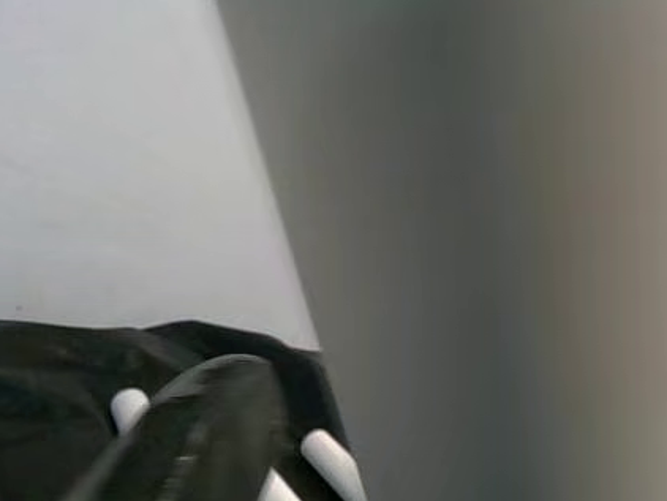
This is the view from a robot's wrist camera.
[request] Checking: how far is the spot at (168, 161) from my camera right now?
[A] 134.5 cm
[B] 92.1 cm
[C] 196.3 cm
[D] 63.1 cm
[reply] D
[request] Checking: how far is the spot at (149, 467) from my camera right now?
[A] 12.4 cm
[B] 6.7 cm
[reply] B
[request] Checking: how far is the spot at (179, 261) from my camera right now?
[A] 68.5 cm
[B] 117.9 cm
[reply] A
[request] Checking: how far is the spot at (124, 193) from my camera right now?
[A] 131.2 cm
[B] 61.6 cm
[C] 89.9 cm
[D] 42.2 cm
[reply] B
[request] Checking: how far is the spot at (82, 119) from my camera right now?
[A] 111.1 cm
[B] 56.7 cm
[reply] B
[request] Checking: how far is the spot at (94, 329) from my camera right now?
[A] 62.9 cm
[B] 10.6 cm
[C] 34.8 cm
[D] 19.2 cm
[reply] A
